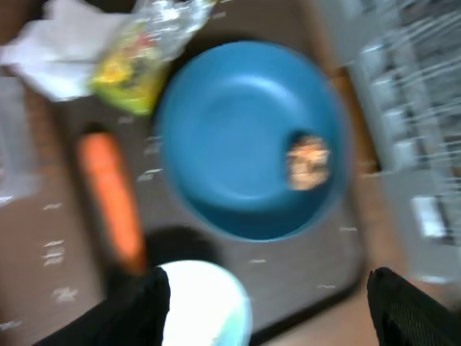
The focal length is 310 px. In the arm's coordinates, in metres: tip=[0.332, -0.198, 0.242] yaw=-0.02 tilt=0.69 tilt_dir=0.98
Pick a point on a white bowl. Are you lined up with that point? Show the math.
White bowl: at (206, 308)
Where the gripper would land if it went straight down: (172, 229)
Offset right in the picture ≈ 0.035 m
Offset up in the picture ≈ -0.079 m
Picture right, in the arm's axes = (cos(yaw), sin(yaw)) = (cos(-0.02), sin(-0.02)) = (1.000, -0.020)
Picture up, in the arm's axes = (-sin(yaw), cos(yaw)) = (0.020, 1.000)
Move = offset right × picture right + offset up × picture up = 0.035 × (1.000, -0.020) + (-0.079) × (0.020, 1.000) = (0.033, -0.080) m
Target = tip + move = (0.332, -0.198) + (0.033, -0.080) = (0.365, -0.278) m
Length of the move = √(0.033² + (-0.080)²) = 0.087 m
Lined up (within 0.02 m)? 0.087 ≥ 0.02, so no
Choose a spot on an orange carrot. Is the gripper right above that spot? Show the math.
Orange carrot: at (115, 196)
Where the gripper would land if it went straight down: (172, 229)
Offset right in the picture ≈ -0.054 m
Offset up in the picture ≈ 0.032 m
Picture right, in the arm's axes = (cos(yaw), sin(yaw)) = (cos(-0.02), sin(-0.02)) = (1.000, -0.020)
Picture up, in the arm's axes = (-sin(yaw), cos(yaw)) = (0.020, 1.000)
Move = offset right × picture right + offset up × picture up = -0.054 × (1.000, -0.020) + 0.032 × (0.020, 1.000) = (-0.053, 0.033) m
Target = tip + move = (0.332, -0.198) + (-0.053, 0.033) = (0.279, -0.165) m
Length of the move = √((-0.053)² + 0.033²) = 0.062 m
Lined up (within 0.02 m)? 0.062 ≥ 0.02, so no
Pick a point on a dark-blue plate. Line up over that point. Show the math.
Dark-blue plate: at (240, 135)
Where the gripper would land if it went straight down: (172, 229)
Offset right in the picture ≈ 0.068 m
Offset up in the picture ≈ 0.104 m
Picture right, in the arm's axes = (cos(yaw), sin(yaw)) = (cos(-0.02), sin(-0.02)) = (1.000, -0.020)
Picture up, in the arm's axes = (-sin(yaw), cos(yaw)) = (0.020, 1.000)
Move = offset right × picture right + offset up × picture up = 0.068 × (1.000, -0.020) + 0.104 × (0.020, 1.000) = (0.070, 0.103) m
Target = tip + move = (0.332, -0.198) + (0.070, 0.103) = (0.402, -0.095) m
Length of the move = √(0.070² + 0.103²) = 0.125 m
Already lined up (within 0.02 m)? 0.125 ≥ 0.02, so no
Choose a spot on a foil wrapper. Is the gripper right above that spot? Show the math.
Foil wrapper: at (144, 48)
Where the gripper would land if it went straight down: (172, 229)
Offset right in the picture ≈ -0.037 m
Offset up in the picture ≈ 0.177 m
Picture right, in the arm's axes = (cos(yaw), sin(yaw)) = (cos(-0.02), sin(-0.02)) = (1.000, -0.020)
Picture up, in the arm's axes = (-sin(yaw), cos(yaw)) = (0.020, 1.000)
Move = offset right × picture right + offset up × picture up = -0.037 × (1.000, -0.020) + 0.177 × (0.020, 1.000) = (-0.033, 0.178) m
Target = tip + move = (0.332, -0.198) + (-0.033, 0.178) = (0.299, -0.020) m
Length of the move = √((-0.033)² + 0.178²) = 0.181 m
Lined up (within 0.02 m)? 0.181 ≥ 0.02, so no
